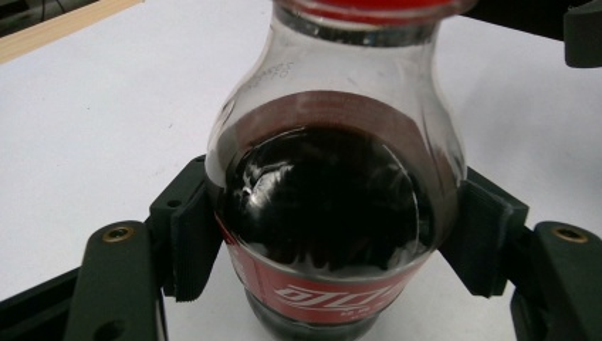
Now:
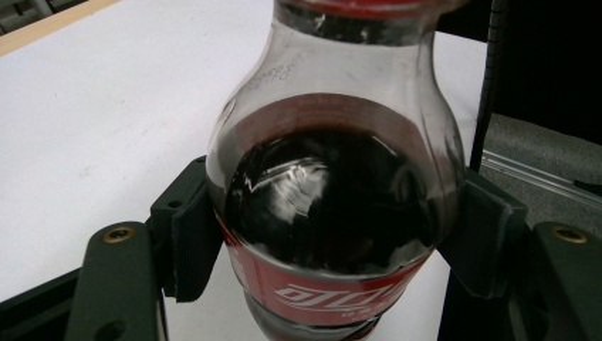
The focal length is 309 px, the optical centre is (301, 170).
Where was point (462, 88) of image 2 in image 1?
out of view
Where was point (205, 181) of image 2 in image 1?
on the gripper
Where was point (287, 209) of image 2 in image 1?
moved
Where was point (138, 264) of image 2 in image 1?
on the gripper
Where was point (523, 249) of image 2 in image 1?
on the gripper
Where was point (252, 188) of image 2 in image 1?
moved
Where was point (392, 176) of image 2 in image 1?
moved
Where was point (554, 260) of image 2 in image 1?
on the gripper
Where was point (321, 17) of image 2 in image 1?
moved
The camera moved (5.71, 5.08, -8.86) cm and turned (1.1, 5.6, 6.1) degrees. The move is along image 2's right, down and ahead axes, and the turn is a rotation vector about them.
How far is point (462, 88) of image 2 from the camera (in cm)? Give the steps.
Same point in image 1: out of view, so can't triangulate
Depth by eye ≈ 33.0 cm
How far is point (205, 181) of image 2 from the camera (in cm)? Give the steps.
Same point in image 1: it moves with the camera, so can't triangulate
Depth by eye ≈ 8.8 cm
